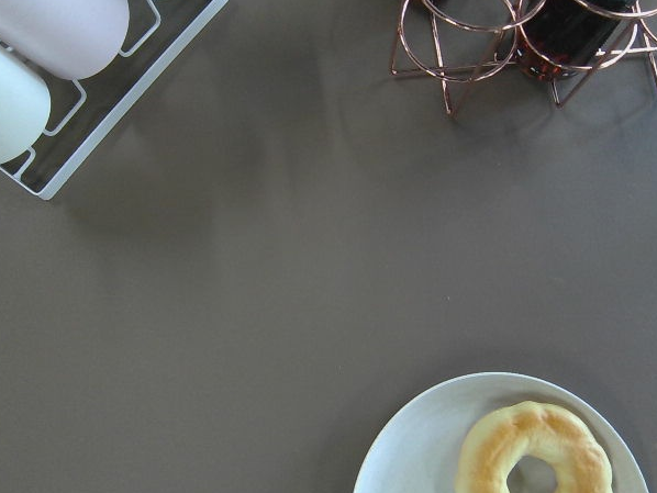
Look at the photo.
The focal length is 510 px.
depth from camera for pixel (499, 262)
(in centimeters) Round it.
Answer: 39 centimeters
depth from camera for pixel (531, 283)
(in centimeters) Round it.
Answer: 39 centimeters
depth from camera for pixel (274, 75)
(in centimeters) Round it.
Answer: 42 centimeters
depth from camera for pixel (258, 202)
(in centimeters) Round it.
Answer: 40 centimeters
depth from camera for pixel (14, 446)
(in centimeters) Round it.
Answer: 36 centimeters
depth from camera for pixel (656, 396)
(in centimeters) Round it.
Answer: 37 centimeters
